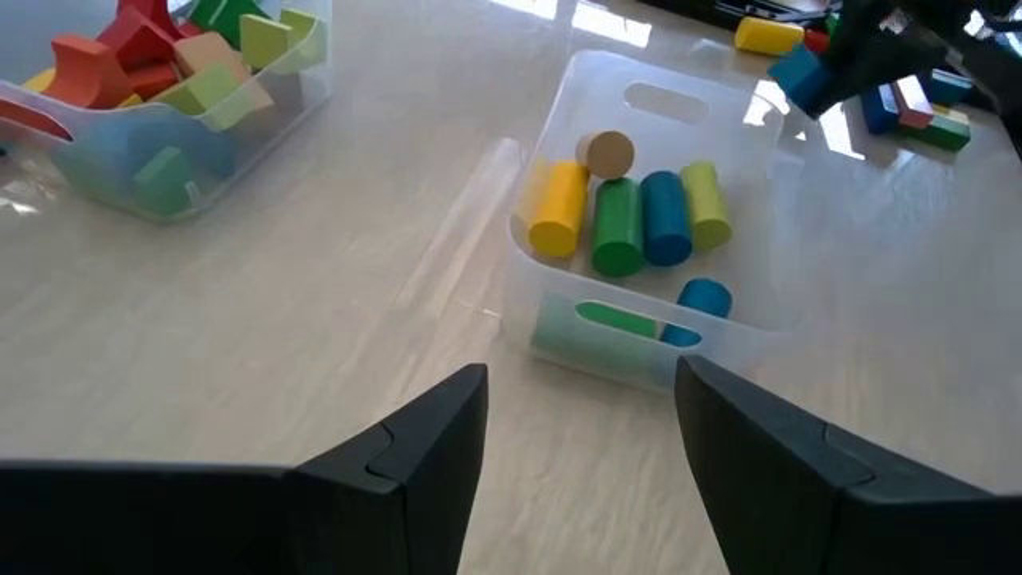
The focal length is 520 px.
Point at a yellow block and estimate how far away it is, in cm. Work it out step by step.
Position in the image: (764, 37)
Opposite edges: (736, 32), (799, 42)
Size in the image = √((799 − 736)² + (42 − 32)²) = 64 px
Physical size ≈ 6.6 cm
Distance from the camera = focal length × physical size ÷ size in the image = 520 × 6.6 ÷ 64 = 53.6 cm
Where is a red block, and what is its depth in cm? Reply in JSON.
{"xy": [139, 42], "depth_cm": 31.6}
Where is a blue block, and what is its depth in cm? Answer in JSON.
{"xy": [800, 74], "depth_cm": 39.1}
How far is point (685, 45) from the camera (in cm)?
53.2
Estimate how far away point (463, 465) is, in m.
0.082
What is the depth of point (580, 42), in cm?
50.1
